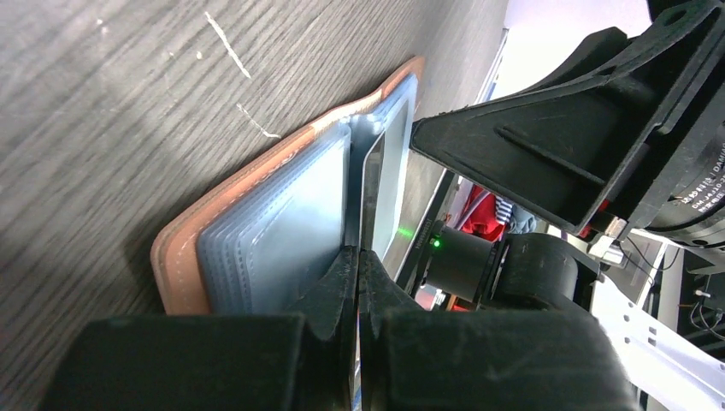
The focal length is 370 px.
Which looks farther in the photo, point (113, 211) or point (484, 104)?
point (484, 104)

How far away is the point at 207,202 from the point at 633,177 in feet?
0.547

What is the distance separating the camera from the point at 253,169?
0.293ft

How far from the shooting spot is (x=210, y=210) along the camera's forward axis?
7.9 cm

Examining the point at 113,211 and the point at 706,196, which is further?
the point at 706,196

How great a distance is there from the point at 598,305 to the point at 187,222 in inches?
13.64

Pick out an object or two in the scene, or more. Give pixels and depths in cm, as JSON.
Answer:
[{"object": "thin credit card", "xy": [369, 184], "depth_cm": 13.6}]

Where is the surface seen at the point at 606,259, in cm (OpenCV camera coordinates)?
(54.0, 11.5, 81.0)

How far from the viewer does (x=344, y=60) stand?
4.62 inches

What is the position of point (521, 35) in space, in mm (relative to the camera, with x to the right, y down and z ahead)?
(198, -215, 458)

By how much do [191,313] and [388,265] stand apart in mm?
210

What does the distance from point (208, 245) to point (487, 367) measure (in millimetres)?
61

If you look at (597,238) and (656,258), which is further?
(656,258)

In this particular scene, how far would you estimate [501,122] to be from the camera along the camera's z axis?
0.156 meters

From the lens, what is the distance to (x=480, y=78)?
39.4 cm

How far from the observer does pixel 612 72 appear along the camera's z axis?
0.143m

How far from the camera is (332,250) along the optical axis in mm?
129

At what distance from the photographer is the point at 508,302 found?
0.312 m
